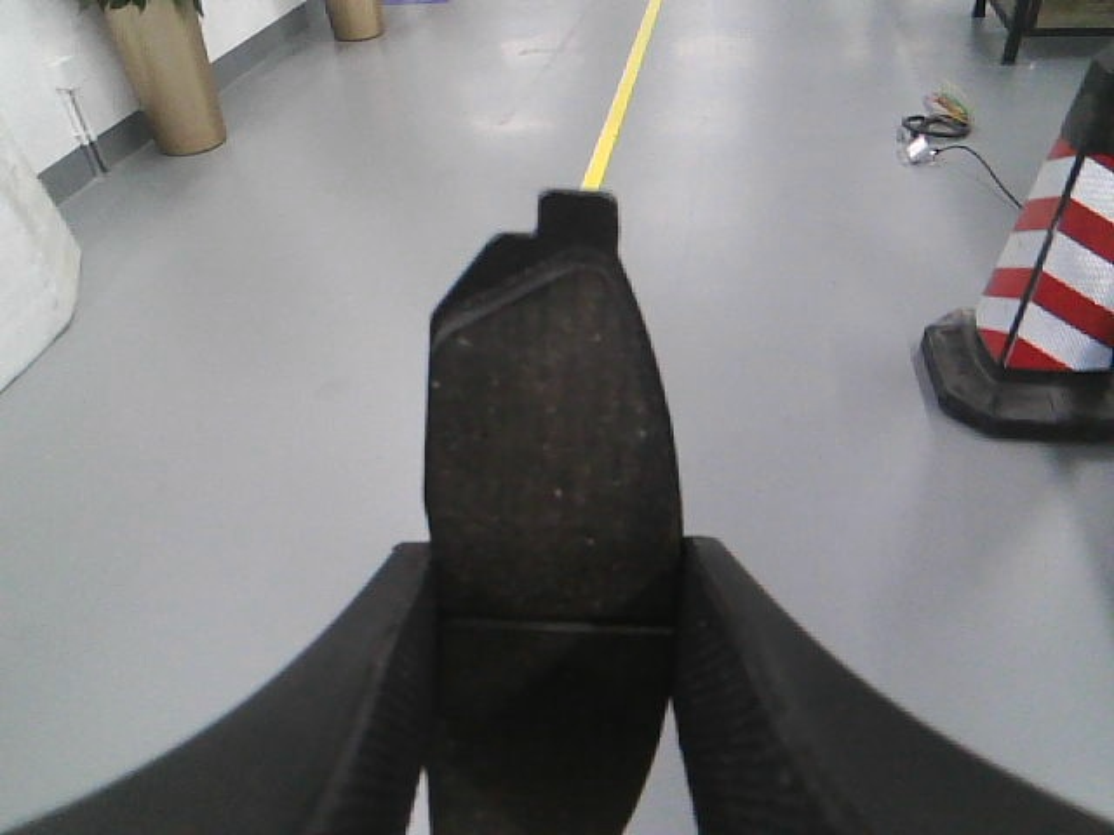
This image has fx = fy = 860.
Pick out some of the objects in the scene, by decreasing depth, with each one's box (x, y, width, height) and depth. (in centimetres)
- brown plant pot: [106, 0, 120, 155]; 286.0 cm
- red white striped barrier: [923, 45, 191, 395]; 160.3 cm

